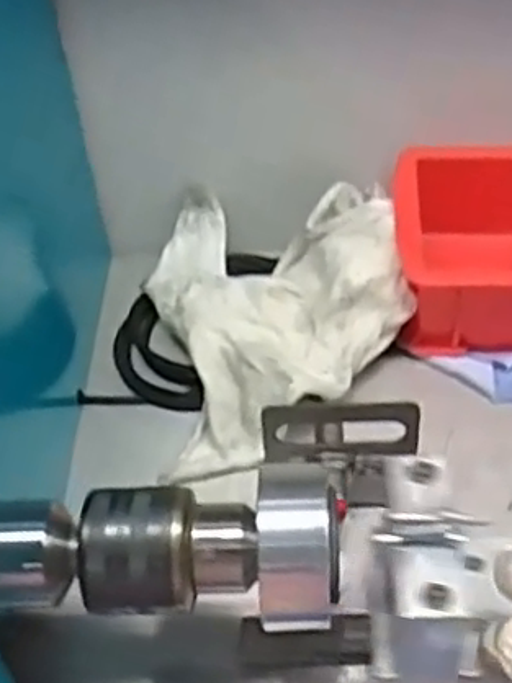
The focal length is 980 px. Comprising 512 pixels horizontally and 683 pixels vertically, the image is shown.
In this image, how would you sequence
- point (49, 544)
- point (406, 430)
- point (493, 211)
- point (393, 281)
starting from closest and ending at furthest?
point (49, 544)
point (406, 430)
point (393, 281)
point (493, 211)

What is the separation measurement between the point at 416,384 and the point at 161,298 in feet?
0.431

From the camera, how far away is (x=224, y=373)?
438 mm

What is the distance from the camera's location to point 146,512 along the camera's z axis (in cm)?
30.3

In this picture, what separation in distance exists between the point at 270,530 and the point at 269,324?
17.7 centimetres

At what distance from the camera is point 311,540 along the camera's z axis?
29.0cm

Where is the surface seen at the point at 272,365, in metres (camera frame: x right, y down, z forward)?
(0.007, 0.010, 0.428)

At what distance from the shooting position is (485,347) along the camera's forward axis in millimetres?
458

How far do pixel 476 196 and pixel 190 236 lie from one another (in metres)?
0.146

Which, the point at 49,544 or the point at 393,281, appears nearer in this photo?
the point at 49,544

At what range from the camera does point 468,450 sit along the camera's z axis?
419 millimetres

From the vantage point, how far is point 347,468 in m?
0.383

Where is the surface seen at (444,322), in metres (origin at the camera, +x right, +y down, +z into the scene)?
(0.087, -0.009, 0.451)

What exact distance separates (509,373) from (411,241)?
0.077m

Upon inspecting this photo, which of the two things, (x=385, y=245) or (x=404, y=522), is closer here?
(x=404, y=522)

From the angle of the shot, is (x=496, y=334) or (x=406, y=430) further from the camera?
(x=496, y=334)

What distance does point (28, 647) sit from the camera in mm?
372

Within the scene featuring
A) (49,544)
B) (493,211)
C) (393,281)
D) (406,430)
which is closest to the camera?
(49,544)

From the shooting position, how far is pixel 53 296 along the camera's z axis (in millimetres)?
501

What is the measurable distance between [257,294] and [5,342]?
0.124 m

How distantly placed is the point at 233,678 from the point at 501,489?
0.448ft

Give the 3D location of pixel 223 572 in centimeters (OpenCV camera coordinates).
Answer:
(-1.0, 7.3, 30.5)

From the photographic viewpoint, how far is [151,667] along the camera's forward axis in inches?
14.64
